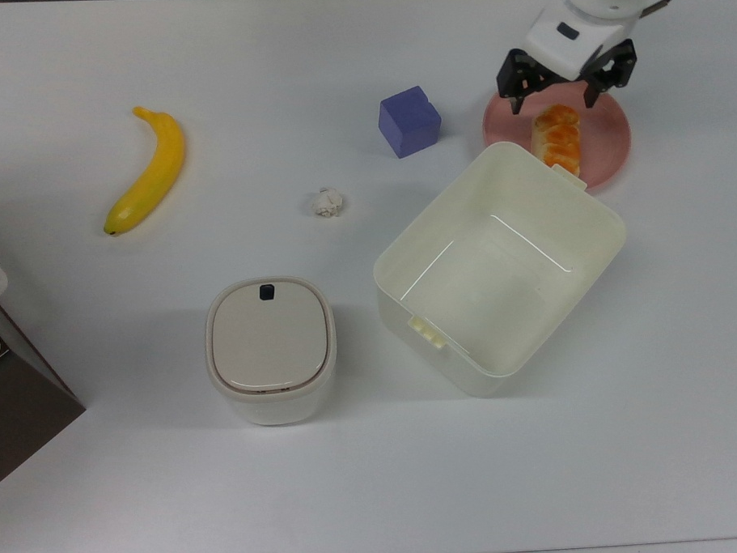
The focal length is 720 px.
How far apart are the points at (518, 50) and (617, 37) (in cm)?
12.6
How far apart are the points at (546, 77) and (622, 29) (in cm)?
13.2
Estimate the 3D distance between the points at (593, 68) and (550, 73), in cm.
5.8
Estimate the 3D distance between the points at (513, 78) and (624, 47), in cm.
12.9
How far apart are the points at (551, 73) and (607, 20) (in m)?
0.135
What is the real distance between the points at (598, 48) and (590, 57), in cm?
1.3
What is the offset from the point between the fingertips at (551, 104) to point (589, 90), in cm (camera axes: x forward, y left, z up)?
-1.6, -4.3, 1.3
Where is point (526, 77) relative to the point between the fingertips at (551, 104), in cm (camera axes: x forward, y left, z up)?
-4.8, 4.2, 2.1
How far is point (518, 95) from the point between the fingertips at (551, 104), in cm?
7.0
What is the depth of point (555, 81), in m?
0.826
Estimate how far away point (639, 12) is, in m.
0.700
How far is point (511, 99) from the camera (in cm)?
87.9
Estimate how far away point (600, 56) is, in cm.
76.0
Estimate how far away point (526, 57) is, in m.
0.811
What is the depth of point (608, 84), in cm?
86.6
